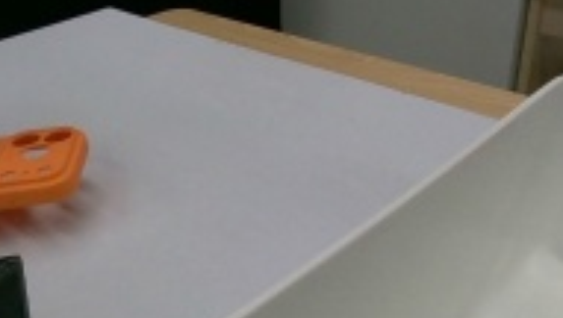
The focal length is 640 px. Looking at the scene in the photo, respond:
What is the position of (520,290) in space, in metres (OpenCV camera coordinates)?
(0.110, 0.061, 0.290)

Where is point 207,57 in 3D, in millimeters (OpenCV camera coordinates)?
(-67, -91, 602)

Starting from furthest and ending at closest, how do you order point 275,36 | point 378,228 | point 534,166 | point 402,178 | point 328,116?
point 275,36, point 328,116, point 402,178, point 534,166, point 378,228

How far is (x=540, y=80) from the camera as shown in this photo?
1591mm

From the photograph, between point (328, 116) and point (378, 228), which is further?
point (328, 116)

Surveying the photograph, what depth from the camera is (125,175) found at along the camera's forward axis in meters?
0.41

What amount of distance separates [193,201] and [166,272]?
66 mm

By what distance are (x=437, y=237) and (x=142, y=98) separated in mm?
349

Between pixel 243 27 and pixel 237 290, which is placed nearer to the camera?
pixel 237 290

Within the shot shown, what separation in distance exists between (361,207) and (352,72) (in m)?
0.26

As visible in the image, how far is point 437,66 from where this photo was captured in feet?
5.46

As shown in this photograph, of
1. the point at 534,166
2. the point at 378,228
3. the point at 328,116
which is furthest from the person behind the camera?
the point at 328,116

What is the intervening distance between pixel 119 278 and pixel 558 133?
21.8cm

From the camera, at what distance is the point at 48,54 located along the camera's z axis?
630 mm

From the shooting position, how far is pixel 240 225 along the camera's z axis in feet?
1.17

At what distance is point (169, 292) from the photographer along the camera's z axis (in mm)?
307

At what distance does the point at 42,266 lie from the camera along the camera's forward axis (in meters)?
0.33

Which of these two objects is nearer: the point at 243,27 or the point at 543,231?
the point at 543,231

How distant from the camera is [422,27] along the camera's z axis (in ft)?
5.43

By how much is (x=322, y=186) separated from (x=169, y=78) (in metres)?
0.23

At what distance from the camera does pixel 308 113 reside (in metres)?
0.48

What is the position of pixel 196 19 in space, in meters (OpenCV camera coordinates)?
(-0.099, -0.160, 0.766)

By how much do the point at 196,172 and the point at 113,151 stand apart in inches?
2.80
